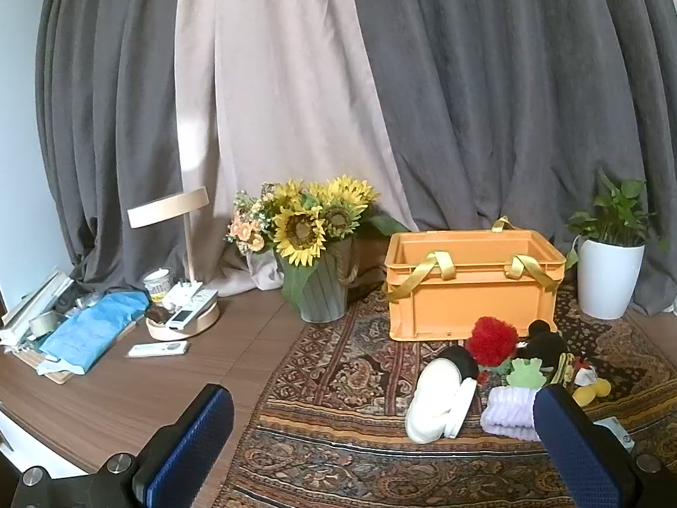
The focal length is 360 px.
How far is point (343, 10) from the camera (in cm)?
62.8
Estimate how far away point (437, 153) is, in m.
0.69
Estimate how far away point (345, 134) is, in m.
0.70
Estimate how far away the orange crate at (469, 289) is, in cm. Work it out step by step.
Actual size ≈ 29.4 cm
Edge pixels: (385, 291), (564, 274)
Apparent size = √((564 - 385)² + (291 - 274)²) = 180 px
Depth = focal length × actual size / apparent size = 360 × 29.4 / 180 = 58.8 cm
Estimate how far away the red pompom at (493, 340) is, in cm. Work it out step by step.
Actual size ≈ 7.4 cm
Edge pixels: (480, 366), (504, 321)
Apparent size = √((504 - 480)² + (366 - 321)²) = 51 px
Depth = focal length × actual size / apparent size = 360 × 7.4 / 51 = 52.2 cm
